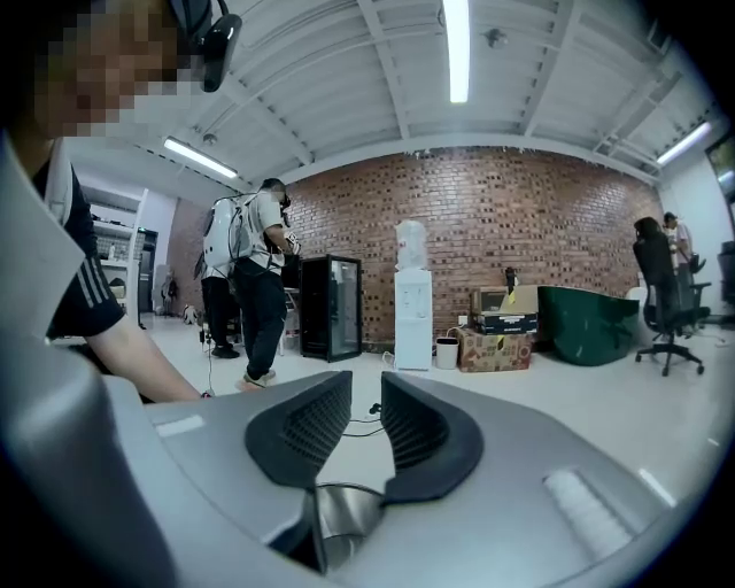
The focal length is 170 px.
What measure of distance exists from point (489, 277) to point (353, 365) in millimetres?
1631

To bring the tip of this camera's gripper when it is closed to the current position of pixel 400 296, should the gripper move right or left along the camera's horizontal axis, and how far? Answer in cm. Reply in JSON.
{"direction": "right", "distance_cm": 28.7}

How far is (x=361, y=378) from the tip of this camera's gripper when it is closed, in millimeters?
1343

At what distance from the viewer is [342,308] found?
5.892 feet

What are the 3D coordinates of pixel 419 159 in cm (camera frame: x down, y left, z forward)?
(-161.5, -65.7, 181.9)

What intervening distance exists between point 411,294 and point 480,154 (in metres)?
2.000

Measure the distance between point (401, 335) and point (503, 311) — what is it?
88.6 centimetres

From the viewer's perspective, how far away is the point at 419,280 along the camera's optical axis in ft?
4.575

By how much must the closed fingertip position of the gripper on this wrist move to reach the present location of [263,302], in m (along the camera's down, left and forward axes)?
(0.044, 0.695, 0.964)

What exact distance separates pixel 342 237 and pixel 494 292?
68.59 inches

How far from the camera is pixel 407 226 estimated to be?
1.490 metres

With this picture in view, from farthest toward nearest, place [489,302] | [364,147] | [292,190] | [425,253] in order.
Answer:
[292,190]
[364,147]
[425,253]
[489,302]

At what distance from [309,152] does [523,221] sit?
2.961 meters

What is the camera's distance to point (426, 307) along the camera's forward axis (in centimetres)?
137.2

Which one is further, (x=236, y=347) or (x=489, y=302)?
(x=236, y=347)

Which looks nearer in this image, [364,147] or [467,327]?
[467,327]

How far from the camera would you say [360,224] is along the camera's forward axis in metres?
2.033

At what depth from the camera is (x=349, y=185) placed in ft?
6.881

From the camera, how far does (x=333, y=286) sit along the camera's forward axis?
1.740m

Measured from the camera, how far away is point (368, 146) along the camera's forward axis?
202.0 centimetres

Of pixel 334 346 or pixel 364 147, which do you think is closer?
pixel 334 346

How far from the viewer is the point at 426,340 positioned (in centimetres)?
135.8

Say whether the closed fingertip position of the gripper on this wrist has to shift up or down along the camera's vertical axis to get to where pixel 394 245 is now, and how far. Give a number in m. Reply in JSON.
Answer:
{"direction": "up", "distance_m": 0.537}

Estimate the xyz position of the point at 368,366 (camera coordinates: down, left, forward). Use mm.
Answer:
(724, -9, 1509)

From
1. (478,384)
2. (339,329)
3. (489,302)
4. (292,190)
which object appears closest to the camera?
(478,384)

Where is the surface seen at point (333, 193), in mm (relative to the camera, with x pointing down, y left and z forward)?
(-1295, 457, 2170)

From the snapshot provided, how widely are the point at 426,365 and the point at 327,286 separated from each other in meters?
1.172
